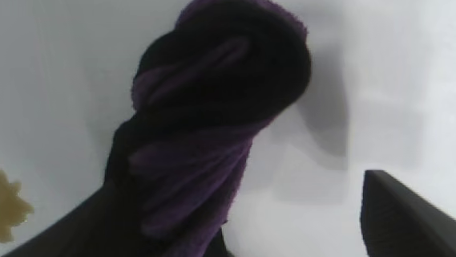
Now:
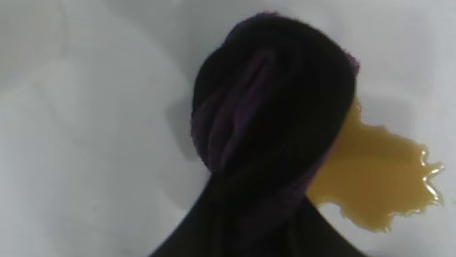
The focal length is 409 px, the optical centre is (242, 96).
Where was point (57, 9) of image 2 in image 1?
out of view
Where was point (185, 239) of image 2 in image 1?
on the gripper
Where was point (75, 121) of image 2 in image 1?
out of view
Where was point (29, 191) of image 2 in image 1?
out of view
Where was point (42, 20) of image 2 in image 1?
out of view
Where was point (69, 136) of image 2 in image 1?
out of view
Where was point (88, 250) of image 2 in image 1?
out of view
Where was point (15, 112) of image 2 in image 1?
out of view
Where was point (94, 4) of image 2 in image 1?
out of view
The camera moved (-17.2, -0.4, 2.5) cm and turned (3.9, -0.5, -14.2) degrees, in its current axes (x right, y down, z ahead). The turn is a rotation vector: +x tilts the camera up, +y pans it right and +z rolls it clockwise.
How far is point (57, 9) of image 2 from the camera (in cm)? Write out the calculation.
In image 1: out of view, so can't triangulate
Estimated depth ≈ 17.8 cm
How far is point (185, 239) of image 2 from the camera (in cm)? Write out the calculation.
In image 1: it moves with the camera, so can't triangulate
Estimated depth ≈ 8.2 cm
